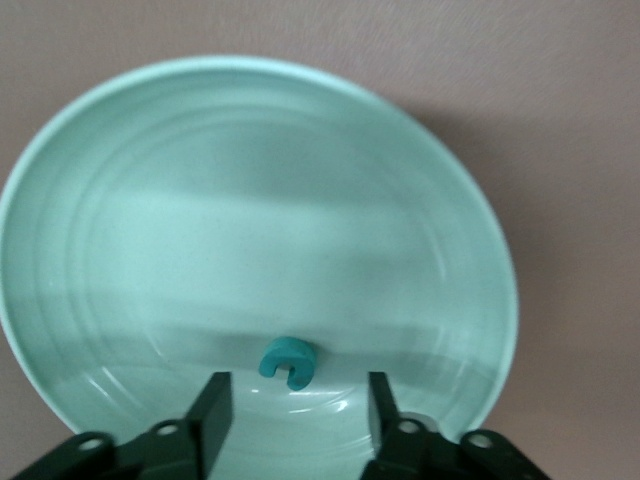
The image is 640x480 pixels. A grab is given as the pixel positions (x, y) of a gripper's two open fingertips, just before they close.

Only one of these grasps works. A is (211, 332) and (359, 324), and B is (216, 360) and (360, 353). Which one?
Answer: B

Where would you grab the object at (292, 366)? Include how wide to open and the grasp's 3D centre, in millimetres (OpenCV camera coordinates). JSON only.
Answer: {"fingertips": [[226, 339], [350, 374]], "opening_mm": 58, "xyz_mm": [-15, 50, 172]}

